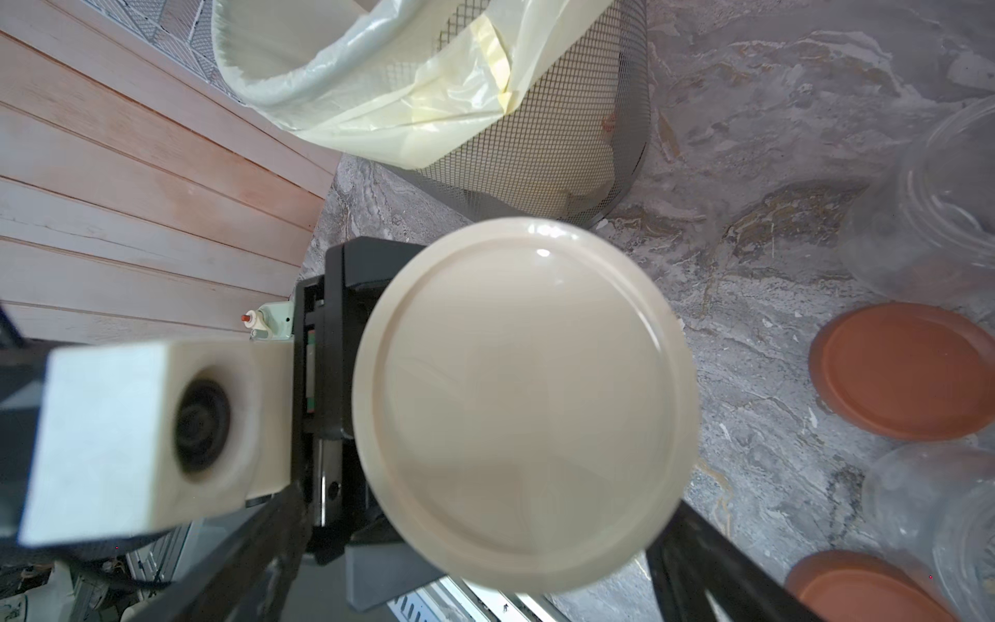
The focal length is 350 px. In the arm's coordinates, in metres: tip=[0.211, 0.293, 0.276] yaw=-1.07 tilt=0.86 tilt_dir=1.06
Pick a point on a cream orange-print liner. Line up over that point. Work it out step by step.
Cream orange-print liner: at (565, 161)
Where the gripper would land: (633, 430)
Error right in the picture ≈ -0.017 m
Error up in the picture ≈ 0.200 m
Picture right, in the arm's axes = (cos(yaw), sin(yaw)) = (cos(-1.07), sin(-1.07)) = (0.480, -0.877)
Picture up, in the arm's axes = (-sin(yaw), cos(yaw)) = (0.877, 0.480)
Move = error right × picture right + error up × picture up = -0.017 × (0.480, -0.877) + 0.200 × (0.877, 0.480) = (0.167, 0.111) m
Goal = tip + move = (0.211, 0.293) + (0.167, 0.111) = (0.378, 0.404) m
Distance to move = √(0.167² + 0.111²) = 0.201 m
Already lined up (within 0.02 m)? 0.201 ≥ 0.02, so no
